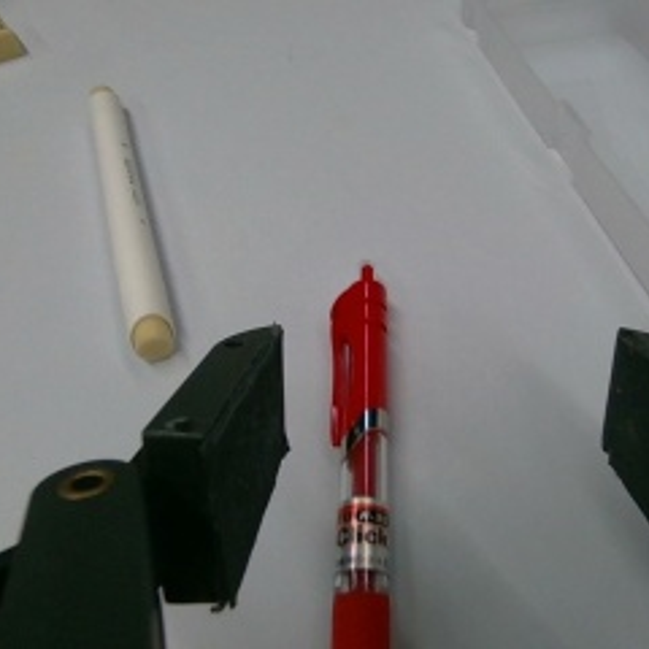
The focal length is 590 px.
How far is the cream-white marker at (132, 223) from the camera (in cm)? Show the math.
Physical size ≈ 1.4 cm
Endpoints: (108, 228), (150, 220)
Size in pixels = sqrt((150 - 108)^2 + (228 - 220)^2) = 43 px
Depth = focal length * physical size / size in pixels = 590 * 1.4 / 43 = 19.2 cm
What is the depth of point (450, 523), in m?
0.14
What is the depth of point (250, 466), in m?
0.08
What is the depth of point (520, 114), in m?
0.24
